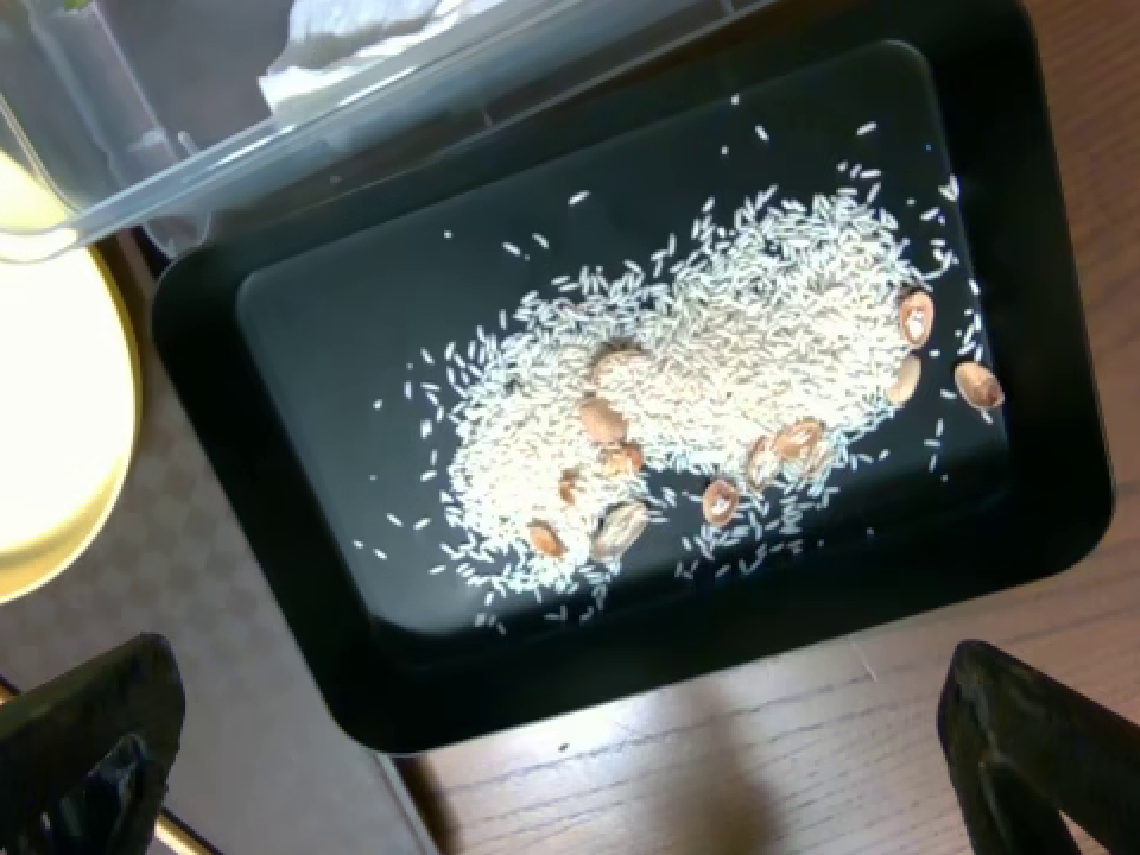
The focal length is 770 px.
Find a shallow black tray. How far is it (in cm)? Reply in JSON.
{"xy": [302, 307], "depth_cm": 27.4}
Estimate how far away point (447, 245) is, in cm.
26.7
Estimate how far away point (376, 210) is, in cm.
26.2
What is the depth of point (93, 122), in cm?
25.3
